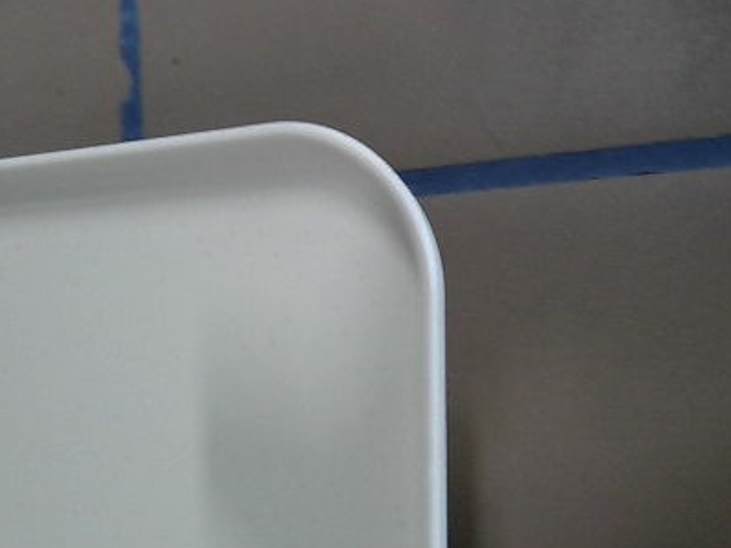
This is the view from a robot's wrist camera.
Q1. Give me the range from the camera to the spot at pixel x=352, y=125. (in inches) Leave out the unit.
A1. 12

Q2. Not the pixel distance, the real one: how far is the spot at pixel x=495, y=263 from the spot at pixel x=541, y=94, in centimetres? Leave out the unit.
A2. 6

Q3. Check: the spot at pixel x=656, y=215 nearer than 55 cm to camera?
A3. yes

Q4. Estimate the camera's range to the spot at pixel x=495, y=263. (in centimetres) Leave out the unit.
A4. 30

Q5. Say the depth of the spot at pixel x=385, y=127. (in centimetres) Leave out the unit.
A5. 31

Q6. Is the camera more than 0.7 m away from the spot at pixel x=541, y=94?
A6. no

